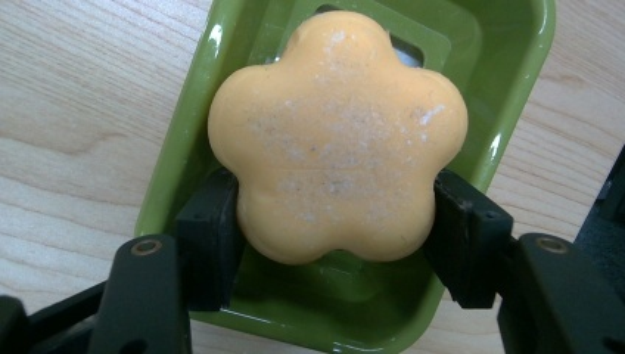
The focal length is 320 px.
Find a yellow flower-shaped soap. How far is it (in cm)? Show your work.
Pixel: (336, 123)
Edges: (236, 72), (430, 226)
Apparent span = √((430 − 236)² + (226 − 72)²) = 248 px
Actual span ≈ 5.9 cm
Distance from the camera = focal length × actual span ÷ apparent span = 320 × 5.9 ÷ 248 = 7.6 cm
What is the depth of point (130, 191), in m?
0.116
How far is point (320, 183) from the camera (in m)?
0.074
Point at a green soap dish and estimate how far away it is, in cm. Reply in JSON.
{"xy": [341, 304], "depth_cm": 11.5}
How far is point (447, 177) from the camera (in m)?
0.088
